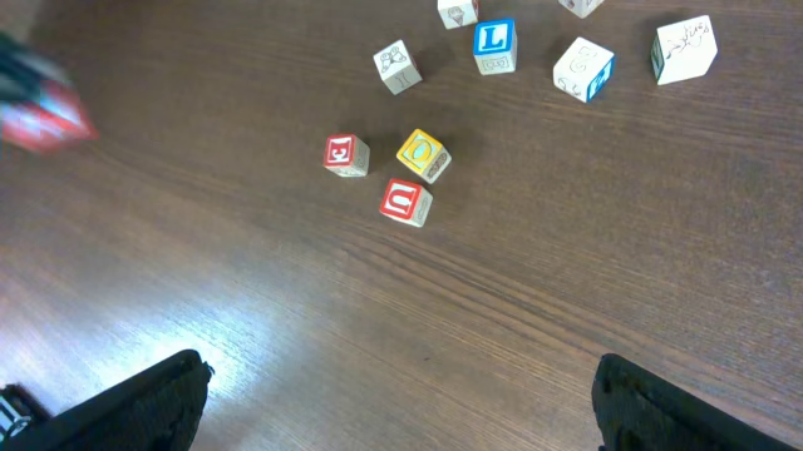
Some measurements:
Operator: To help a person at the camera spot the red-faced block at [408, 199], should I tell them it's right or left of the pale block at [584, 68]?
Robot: left
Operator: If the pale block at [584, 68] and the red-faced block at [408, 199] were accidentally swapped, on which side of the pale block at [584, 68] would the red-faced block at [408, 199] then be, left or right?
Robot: right
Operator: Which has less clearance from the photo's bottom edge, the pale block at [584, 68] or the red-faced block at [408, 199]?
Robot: the red-faced block
